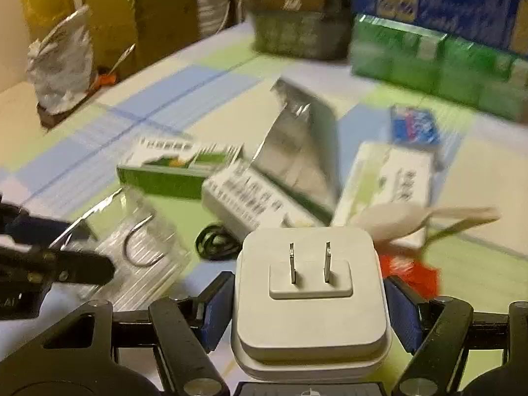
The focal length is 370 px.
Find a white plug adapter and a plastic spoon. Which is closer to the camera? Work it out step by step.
White plug adapter: at (309, 318), depth ~ 11.5 cm
Plastic spoon: at (391, 220), depth ~ 27.4 cm
Comparison: 11.5 < 27.4
Closer to the camera: white plug adapter
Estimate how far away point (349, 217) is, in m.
0.283
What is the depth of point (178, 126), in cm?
42.2
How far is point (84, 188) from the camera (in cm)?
33.3
